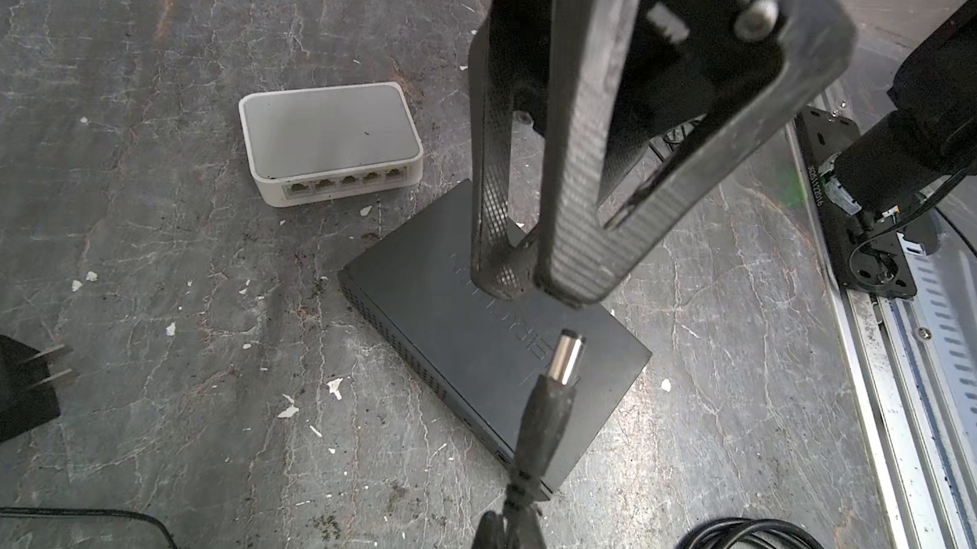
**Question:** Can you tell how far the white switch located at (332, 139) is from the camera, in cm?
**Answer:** About 26.2cm

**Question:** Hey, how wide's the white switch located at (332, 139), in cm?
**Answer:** About 7.4cm

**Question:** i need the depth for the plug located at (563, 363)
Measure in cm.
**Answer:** About 7.9cm

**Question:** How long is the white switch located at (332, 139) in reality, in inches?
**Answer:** About 4.1in

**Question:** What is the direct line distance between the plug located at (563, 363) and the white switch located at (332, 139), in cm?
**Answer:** About 24.7cm

